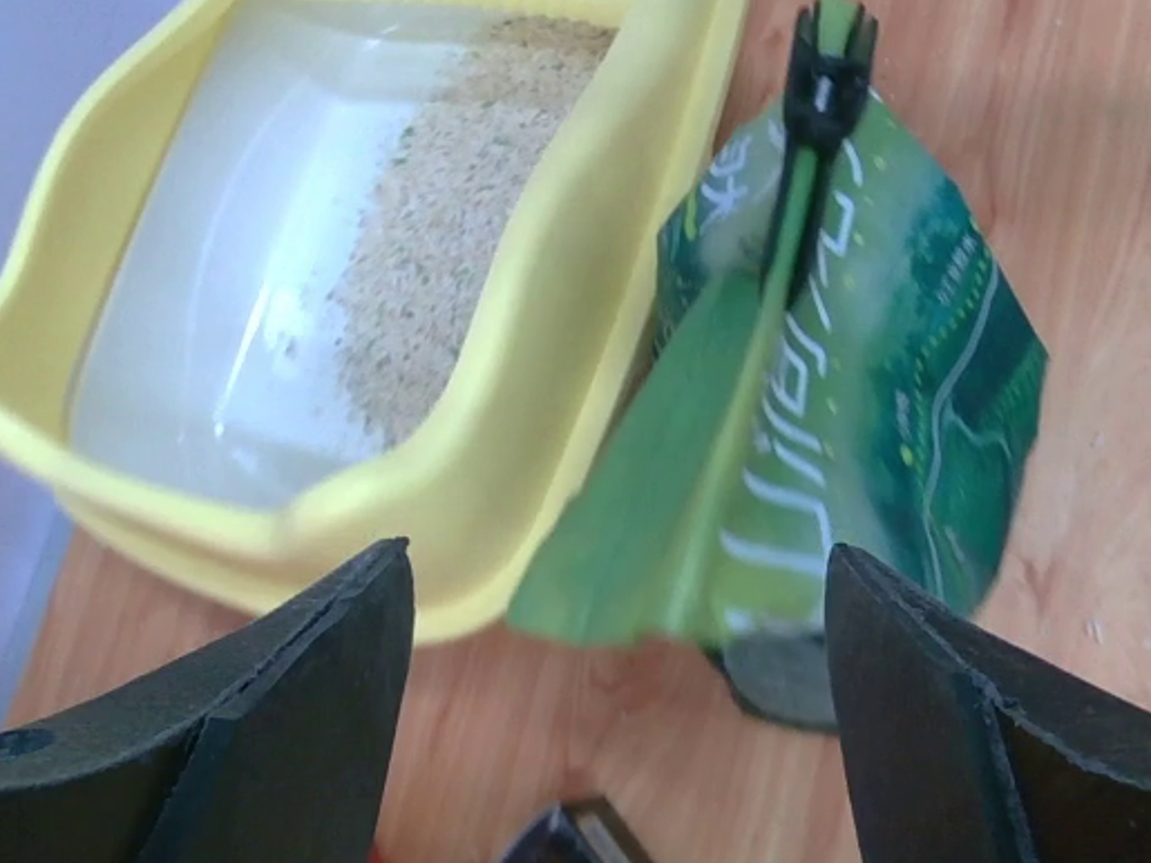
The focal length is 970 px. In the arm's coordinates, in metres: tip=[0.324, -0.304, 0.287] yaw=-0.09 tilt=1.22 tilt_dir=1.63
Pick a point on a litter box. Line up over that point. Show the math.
Litter box: pixel (164, 370)
Going straight down, the gripper lands at: (738, 626)
Error right in the image ≈ -0.336 m
Error up in the image ≈ 0.157 m
Image right, in the arm's axes = (cos(yaw), sin(yaw)) = (cos(-0.09), sin(-0.09)) = (0.996, -0.090)
Image up, in the arm's axes = (-sin(yaw), cos(yaw)) = (0.090, 0.996)
Move = error right · image right + error up · image up = -0.336 · (0.996, -0.090) + 0.157 · (0.090, 0.996) = (-0.321, 0.187) m
New position = tip + move = (0.324, -0.304) + (-0.321, 0.187) = (0.003, -0.117) m
Distance to move = √((-0.321)² + 0.187²) = 0.371 m
Lined up before moving (within 0.02 m)? 0.371 ≥ 0.02, so no
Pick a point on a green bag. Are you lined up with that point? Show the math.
Green bag: pixel (828, 425)
Going straight down, the gripper lands at: (738, 626)
Error right in the image ≈ 0.017 m
Error up in the image ≈ 0.060 m
Image right, in the arm's axes = (cos(yaw), sin(yaw)) = (cos(-0.09), sin(-0.09)) = (0.996, -0.090)
Image up, in the arm's axes = (-sin(yaw), cos(yaw)) = (0.090, 0.996)
Move = error right · image right + error up · image up = 0.017 · (0.996, -0.090) + 0.060 · (0.090, 0.996) = (0.022, 0.058) m
New position = tip + move = (0.324, -0.304) + (0.022, 0.058) = (0.346, -0.246) m
Distance to move = √(0.022² + 0.058²) = 0.062 m
Lined up (within 0.02 m)? 0.062 ≥ 0.02, so no
